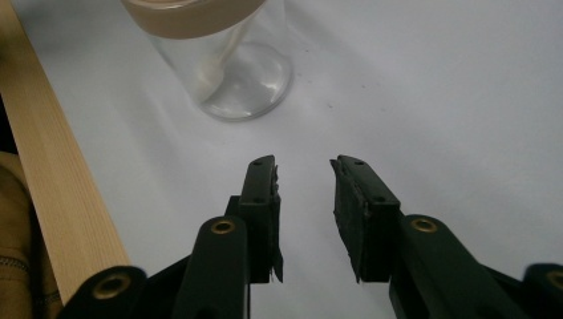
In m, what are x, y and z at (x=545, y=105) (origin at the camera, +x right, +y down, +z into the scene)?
(0.160, -0.033, 0.174)

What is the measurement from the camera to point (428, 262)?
0.186ft

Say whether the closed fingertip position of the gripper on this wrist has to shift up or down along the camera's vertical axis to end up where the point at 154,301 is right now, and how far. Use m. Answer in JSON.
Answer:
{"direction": "down", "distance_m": 0.022}

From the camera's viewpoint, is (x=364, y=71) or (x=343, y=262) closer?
(x=343, y=262)

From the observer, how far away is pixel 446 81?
190 mm

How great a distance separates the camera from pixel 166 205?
18.4 centimetres

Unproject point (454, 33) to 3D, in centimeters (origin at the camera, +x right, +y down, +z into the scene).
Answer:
(12.4, -9.0, 20.5)

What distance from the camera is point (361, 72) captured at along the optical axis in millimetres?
202

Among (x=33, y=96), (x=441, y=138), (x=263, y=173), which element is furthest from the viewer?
(x=33, y=96)

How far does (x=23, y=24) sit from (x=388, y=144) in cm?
36.3

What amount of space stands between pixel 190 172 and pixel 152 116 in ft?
0.195

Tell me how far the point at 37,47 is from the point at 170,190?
0.710 ft

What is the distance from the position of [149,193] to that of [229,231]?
0.143 m

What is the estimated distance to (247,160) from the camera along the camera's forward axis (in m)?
0.188

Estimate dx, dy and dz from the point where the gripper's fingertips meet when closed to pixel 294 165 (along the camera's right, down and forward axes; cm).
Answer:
(-0.1, -0.3, 6.9)

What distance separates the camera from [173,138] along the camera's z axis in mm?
203

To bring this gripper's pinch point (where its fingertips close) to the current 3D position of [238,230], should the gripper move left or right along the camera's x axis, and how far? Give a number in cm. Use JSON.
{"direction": "left", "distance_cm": 1.9}

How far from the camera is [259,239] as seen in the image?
0.236ft

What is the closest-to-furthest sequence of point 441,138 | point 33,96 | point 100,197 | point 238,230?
point 238,230, point 441,138, point 100,197, point 33,96

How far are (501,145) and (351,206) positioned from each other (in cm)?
14.0

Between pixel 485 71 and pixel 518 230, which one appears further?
pixel 485 71

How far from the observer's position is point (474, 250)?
0.486ft

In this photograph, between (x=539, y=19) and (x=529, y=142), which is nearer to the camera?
(x=529, y=142)

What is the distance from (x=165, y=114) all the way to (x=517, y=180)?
0.747 feet

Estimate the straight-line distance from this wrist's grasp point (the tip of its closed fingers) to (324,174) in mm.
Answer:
66

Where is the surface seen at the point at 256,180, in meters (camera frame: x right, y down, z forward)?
(-0.007, 0.006, 0.085)

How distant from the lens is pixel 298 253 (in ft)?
0.526
